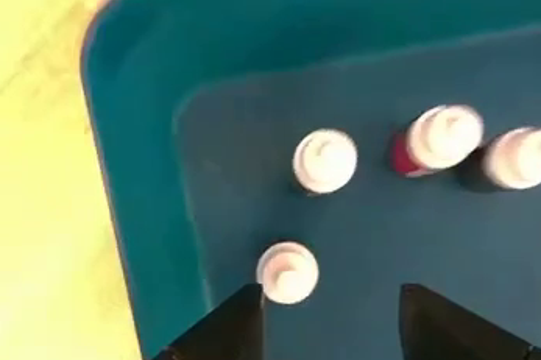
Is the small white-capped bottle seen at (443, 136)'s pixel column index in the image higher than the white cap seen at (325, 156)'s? yes
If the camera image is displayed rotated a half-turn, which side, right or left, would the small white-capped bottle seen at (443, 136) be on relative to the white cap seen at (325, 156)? left
